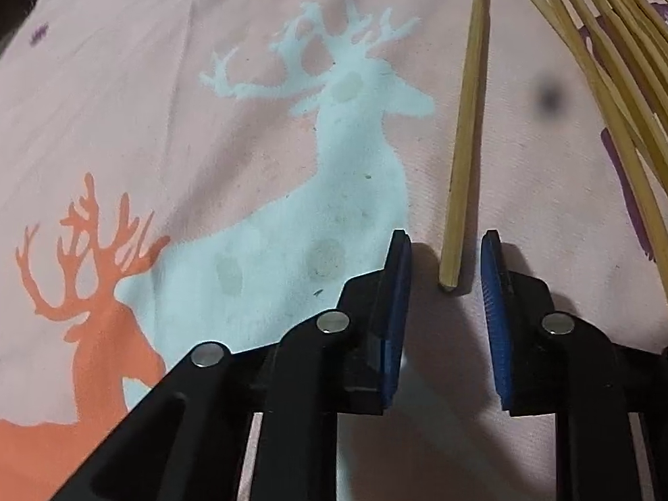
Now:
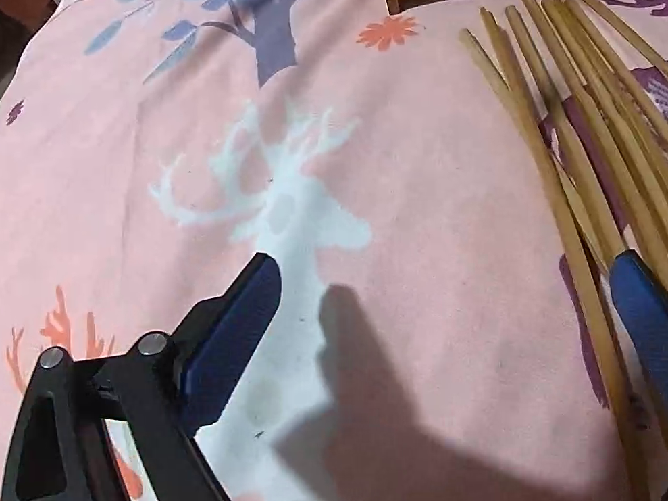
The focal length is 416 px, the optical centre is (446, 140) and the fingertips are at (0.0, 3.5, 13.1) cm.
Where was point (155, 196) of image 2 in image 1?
[207, 80]
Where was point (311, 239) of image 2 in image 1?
[377, 107]
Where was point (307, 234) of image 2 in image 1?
[374, 104]
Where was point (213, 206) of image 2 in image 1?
[276, 80]
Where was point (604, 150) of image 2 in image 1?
[633, 56]
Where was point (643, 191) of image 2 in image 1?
out of view
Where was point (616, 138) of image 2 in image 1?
[642, 49]
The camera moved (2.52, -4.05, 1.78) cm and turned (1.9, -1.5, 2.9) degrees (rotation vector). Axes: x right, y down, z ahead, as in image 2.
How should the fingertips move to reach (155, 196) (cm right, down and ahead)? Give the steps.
Same point in image 1: (207, 80)
Lens distortion: too large to triangulate
Depth by eye ≈ 15.1 cm
Right of the camera ≈ -13.0 cm
Down from the camera ≈ 2.5 cm
From the fingertips = (right, down, depth) - fingertips = (-13.0, 2.5, 15.1) - (0.0, 3.5, 13.1) = (-13.0, -1.0, 2.0) cm
Is that point where the fingertips would close? no
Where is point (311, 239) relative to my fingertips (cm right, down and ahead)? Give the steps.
Same point in image 1: (377, 107)
Lens distortion: small
With the camera's turn undone = (377, 107) rotated by (-1.9, 1.5, -2.9) degrees = (387, 124)
Disparity in y = 124 - 239 = -115 px
Pixels from centre = 124 - 140 = -16 px
Depth = (focal length · move down - pixels from centre · move ahead) / disparity = (416 · (-4.05) - (-16) · 1.78) / (-115) = (-1684.8 - (-28.48)) / (-115) = -1656.32 / (-115) = 14.4 cm
Right of the camera ≈ -5.0 cm
Down from the camera ≈ 3.6 cm
From the fingertips = (right, down, depth) - fingertips = (-5.0, 3.6, 14.4) - (0.0, 3.5, 13.1) = (-5.0, 0.1, 1.3) cm
Is that point where the fingertips would close? maybe
